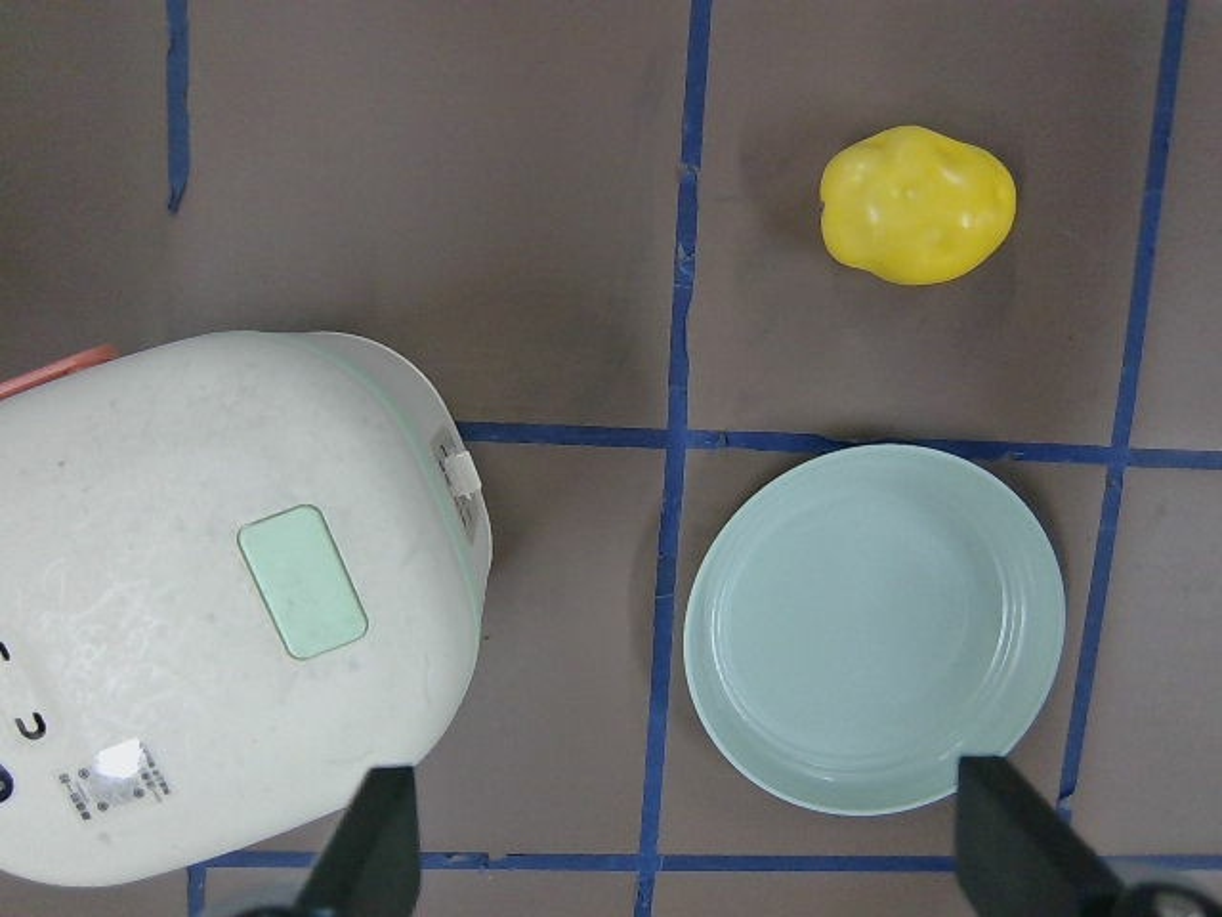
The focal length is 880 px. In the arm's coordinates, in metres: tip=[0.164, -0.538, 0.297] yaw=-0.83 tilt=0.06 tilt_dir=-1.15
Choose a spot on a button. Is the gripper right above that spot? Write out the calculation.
Button: pixel (302, 581)
Where the gripper would land: (609, 506)
Error right in the image ≈ -0.100 m
Error up in the image ≈ 0.012 m (as if seen from straight overhead; perspective puts the point's pixel below the landing spot)
Image right, in the arm's axes = (cos(yaw), sin(yaw)) = (cos(-0.83), sin(-0.83)) = (0.675, -0.738)
Image up, in the arm's axes = (-sin(yaw), cos(yaw)) = (0.738, 0.675)
Move = error right · image right + error up · image up = -0.100 · (0.675, -0.738) + 0.012 · (0.738, 0.675) = (-0.059, 0.082) m
New position = tip + move = (0.164, -0.538) + (-0.059, 0.082) = (0.105, -0.456) m
Length of the move = √((-0.059)² + 0.082²) = 0.101 m
Lined up (within 0.02 m)? 0.101 ≥ 0.02, so no
